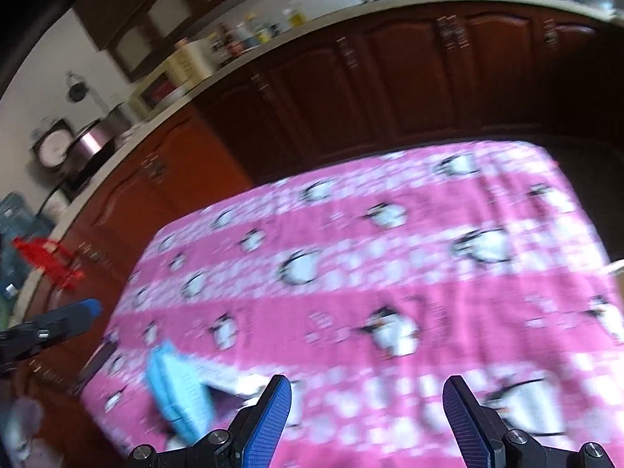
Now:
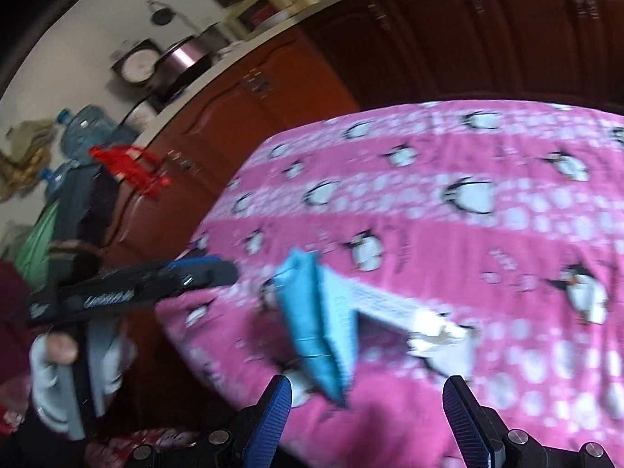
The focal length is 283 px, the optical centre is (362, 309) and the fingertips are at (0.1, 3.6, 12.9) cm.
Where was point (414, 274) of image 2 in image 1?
[257, 346]
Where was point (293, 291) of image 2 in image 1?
[152, 374]
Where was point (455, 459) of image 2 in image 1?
out of view
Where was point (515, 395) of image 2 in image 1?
[333, 430]
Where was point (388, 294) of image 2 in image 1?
[228, 367]
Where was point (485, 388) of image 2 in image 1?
[310, 429]
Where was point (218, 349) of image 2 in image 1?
[129, 426]
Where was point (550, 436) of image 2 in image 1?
[365, 459]
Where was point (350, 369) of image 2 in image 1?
[203, 426]
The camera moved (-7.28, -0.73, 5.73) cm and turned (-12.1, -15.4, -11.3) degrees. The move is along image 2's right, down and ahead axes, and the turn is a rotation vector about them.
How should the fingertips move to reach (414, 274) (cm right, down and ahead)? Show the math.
Same point in image 1: (257, 346)
Lens distortion: too large to triangulate
Depth by eye ~ 22.7 cm
Right of the camera = (x - centre x) * depth / focal length = (414 - 362) * 22.7 / 283 = 4.2 cm
Down from the camera = (y - centre y) * depth / focal length = (274 - 309) * 22.7 / 283 = -2.8 cm
From the fingertips = (right, down, depth) - fingertips = (4.2, -2.8, 22.7) - (0.1, 3.6, 12.9) = (4.1, -6.4, 9.8) cm
If I closed now, would that point be between the fingertips? no
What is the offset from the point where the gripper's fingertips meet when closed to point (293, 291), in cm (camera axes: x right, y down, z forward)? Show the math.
Same point in image 1: (152, 374)
Lens distortion: too large to triangulate
Depth by eye ~ 14.1 cm
Right of the camera ~ -3.6 cm
Down from the camera ~ -0.9 cm
From the fingertips = (right, down, depth) - fingertips = (-3.6, -0.9, 14.1) - (0.1, 3.6, 12.9) = (-3.7, -4.5, 1.2) cm
If I closed now, would that point be between the fingertips? no
